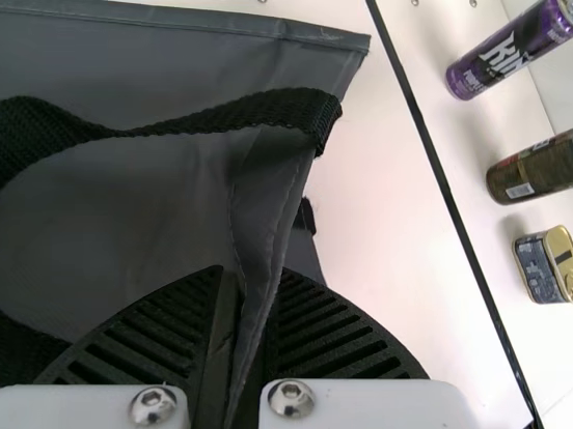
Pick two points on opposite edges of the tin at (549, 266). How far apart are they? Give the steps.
Actual size ≈ 9.5 cm
Edges: (537, 233), (564, 302)
Apparent size = √((564 - 537)² + (302 - 233)²) = 74 px
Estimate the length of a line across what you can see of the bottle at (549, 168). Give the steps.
Actual size ≈ 6.3 cm
Edges: (541, 142), (556, 191)
Apparent size = √((556 - 541)² + (191 - 142)²) = 51 px
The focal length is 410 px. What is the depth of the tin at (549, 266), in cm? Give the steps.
Depth = focal length · actual size / apparent size = 410 · 9.5 / 74 = 52.6 cm
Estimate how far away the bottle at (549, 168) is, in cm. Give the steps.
Depth = focal length · actual size / apparent size = 410 · 6.3 / 51 = 50.6 cm
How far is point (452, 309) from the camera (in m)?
0.488
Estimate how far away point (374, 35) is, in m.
0.529
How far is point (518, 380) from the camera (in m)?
0.514
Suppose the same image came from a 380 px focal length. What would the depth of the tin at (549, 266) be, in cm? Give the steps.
Depth = focal length · actual size / apparent size = 380 · 9.5 / 74 = 48.8 cm
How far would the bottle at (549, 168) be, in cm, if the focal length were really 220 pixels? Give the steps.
Depth = focal length · actual size / apparent size = 220 · 6.3 / 51 = 27.2 cm
